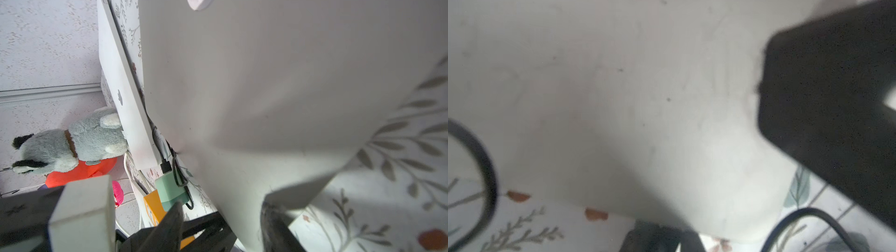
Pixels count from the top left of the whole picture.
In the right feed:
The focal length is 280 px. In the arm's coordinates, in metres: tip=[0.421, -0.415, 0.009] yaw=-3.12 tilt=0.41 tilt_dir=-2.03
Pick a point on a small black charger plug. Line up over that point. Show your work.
Small black charger plug: at (656, 251)
Where the gripper would land: (669, 244)
Offset right in the image: about -0.005 m
Offset up in the image: about 0.003 m
Image right, in the arm's axes = (cos(yaw), sin(yaw)) = (cos(-3.12), sin(-3.12)) = (-1.000, -0.022)
Image up, in the arm's axes = (-sin(yaw), cos(yaw)) = (0.022, -1.000)
Move = offset right * image right + offset up * image up = -0.005 * (-1.000, -0.022) + 0.003 * (0.022, -1.000) = (0.005, -0.003) m
Goal = tip + move = (0.421, -0.415) + (0.005, -0.003) = (0.426, -0.418) m
Length of the move = sqrt(0.005^2 + (-0.003)^2) = 0.006 m
Already lined up (within 0.02 m)? 0.006 < 0.02, so yes
